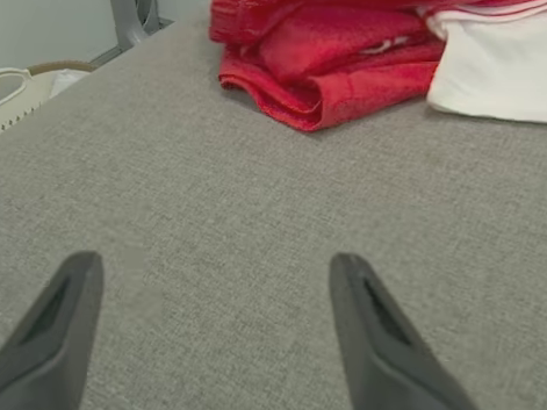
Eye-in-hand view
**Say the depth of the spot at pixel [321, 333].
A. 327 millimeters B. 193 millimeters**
B

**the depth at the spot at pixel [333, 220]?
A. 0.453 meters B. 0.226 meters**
B

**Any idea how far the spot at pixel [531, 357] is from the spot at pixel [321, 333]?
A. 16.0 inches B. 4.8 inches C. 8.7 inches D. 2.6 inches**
D

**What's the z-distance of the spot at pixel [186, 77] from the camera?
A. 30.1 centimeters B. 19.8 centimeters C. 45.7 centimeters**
A

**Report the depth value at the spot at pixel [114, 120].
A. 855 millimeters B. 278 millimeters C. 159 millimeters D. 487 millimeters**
B

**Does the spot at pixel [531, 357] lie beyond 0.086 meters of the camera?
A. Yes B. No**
A

